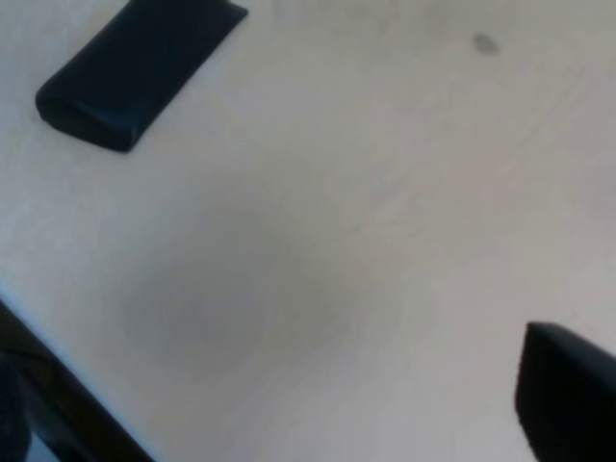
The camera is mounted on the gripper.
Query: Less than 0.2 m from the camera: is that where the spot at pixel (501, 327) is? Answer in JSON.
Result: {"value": false}
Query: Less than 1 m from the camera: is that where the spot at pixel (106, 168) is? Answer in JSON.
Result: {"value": true}
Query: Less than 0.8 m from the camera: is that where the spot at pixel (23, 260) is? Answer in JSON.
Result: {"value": true}
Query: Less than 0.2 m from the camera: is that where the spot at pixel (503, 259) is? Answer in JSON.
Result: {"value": false}
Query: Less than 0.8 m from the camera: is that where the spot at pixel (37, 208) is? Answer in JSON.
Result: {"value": true}
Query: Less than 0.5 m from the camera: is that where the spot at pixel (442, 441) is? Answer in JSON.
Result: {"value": true}
